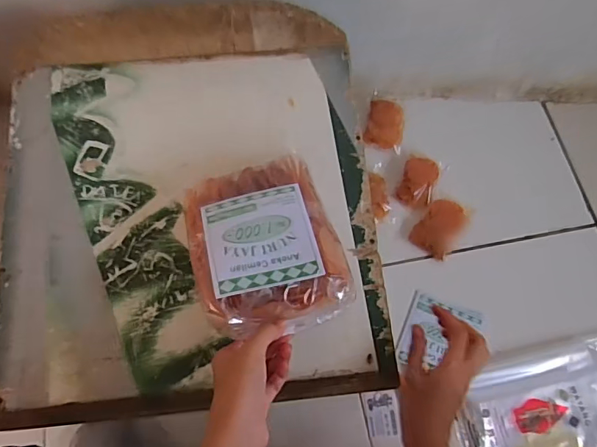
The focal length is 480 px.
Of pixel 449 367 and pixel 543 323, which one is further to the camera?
pixel 543 323

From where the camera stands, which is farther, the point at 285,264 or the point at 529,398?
the point at 529,398

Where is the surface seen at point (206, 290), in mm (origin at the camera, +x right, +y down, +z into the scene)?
(-78, 57, 407)

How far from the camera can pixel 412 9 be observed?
639 millimetres

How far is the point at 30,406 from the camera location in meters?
0.459

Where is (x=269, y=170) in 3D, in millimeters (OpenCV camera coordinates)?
(-29, -53, 483)

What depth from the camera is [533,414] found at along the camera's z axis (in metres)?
0.600

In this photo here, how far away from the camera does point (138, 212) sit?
0.520m

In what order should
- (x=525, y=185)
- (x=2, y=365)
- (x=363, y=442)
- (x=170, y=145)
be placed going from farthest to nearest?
(x=525, y=185), (x=363, y=442), (x=170, y=145), (x=2, y=365)

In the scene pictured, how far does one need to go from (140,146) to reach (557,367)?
58.5 centimetres

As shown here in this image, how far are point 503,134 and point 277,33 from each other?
0.449 meters

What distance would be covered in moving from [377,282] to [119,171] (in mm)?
308

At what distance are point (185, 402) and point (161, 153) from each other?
10.55 inches

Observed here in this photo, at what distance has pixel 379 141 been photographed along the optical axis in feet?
2.482

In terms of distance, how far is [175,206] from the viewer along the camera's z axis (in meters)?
0.522

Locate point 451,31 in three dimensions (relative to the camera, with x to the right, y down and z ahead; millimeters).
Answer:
(219, -274, 686)

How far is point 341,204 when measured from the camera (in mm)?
524

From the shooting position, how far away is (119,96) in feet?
1.821

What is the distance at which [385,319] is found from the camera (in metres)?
0.489

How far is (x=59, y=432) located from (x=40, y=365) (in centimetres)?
19.2

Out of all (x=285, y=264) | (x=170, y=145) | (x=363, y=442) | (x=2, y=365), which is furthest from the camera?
(x=363, y=442)

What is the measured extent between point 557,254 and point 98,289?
681 millimetres

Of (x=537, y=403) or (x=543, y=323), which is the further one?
(x=543, y=323)
